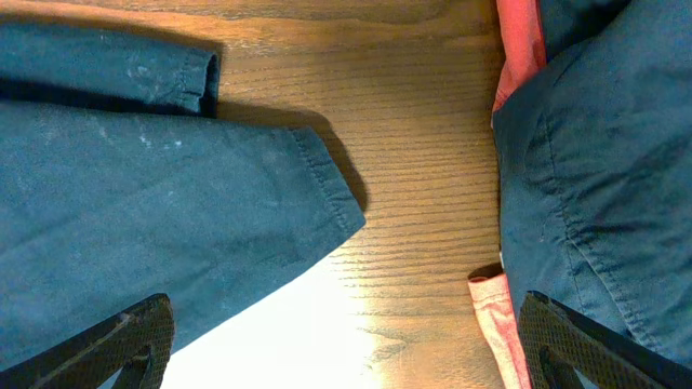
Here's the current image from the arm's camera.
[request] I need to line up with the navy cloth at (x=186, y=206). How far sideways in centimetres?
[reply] left by 8.9cm
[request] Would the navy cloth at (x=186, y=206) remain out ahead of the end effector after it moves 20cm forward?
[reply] nope
